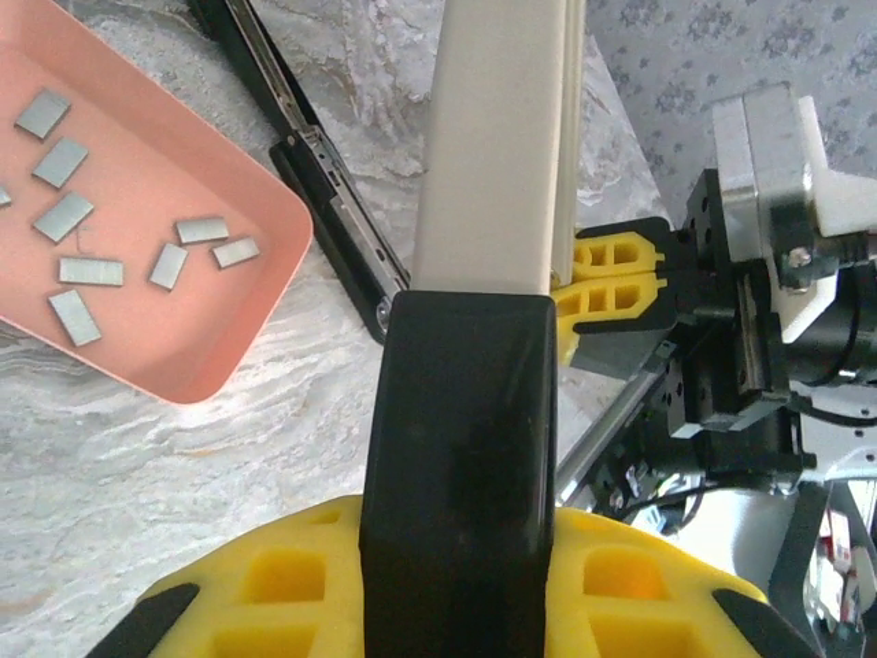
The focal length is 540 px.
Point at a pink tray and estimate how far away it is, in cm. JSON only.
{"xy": [159, 167], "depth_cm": 29.4}
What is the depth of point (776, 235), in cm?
15.6
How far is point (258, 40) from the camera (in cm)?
32.0
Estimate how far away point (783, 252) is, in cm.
15.7
